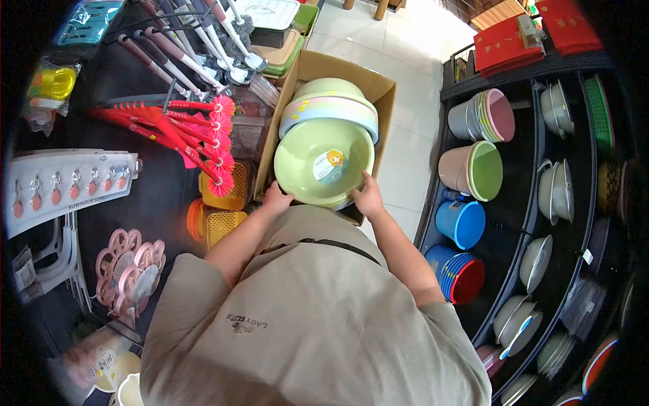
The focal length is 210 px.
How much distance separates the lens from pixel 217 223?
0.953 metres

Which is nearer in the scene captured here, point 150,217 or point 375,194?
point 375,194

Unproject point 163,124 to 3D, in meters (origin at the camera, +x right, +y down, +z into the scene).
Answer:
(-0.284, -0.141, 0.262)

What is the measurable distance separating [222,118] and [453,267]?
1.551 metres

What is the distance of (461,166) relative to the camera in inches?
44.25

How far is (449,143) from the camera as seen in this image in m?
1.442

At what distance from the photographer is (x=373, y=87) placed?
0.704 m

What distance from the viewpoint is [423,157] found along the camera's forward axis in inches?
61.71

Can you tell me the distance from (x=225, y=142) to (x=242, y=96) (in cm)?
52.0

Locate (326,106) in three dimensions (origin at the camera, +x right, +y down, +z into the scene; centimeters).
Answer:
(0.5, -30.5, 59.3)

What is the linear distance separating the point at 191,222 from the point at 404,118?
1.644m

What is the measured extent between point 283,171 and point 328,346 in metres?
0.600

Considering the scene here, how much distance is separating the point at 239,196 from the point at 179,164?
394mm

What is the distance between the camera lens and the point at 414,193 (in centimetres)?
161.5

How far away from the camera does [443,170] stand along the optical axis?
1334 millimetres

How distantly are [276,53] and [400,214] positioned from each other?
4.807 feet

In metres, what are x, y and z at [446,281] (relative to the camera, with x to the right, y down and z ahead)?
(0.826, 0.516, 1.175)

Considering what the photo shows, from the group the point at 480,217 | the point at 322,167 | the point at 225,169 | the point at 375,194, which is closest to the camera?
the point at 375,194

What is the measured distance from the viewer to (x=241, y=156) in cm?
100.6

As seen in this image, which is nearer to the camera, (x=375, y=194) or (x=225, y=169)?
(x=375, y=194)

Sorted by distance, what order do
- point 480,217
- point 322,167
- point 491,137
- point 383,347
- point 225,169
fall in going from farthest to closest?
point 480,217, point 491,137, point 322,167, point 225,169, point 383,347

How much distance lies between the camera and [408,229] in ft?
5.565

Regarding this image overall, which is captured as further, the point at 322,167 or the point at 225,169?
the point at 322,167
